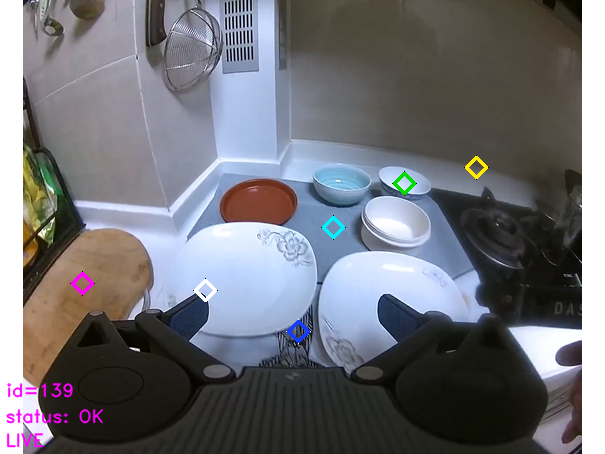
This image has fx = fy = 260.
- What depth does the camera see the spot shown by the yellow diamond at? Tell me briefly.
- Roughly 24.0 inches.
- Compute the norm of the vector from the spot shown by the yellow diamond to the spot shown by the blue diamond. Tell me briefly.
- About 26.8 inches.
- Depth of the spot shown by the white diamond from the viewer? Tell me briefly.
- That's 13.5 inches.
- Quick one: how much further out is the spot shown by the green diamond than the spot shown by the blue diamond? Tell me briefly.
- I'd say 8.0 inches.
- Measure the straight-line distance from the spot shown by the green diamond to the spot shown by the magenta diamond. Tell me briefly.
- That's roughly 25.4 inches.
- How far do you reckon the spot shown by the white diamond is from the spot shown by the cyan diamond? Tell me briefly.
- My estimate is 9.4 inches.
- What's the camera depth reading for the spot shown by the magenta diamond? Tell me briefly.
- Somewhere near 12.9 inches.
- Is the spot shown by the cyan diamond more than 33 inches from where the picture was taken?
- No
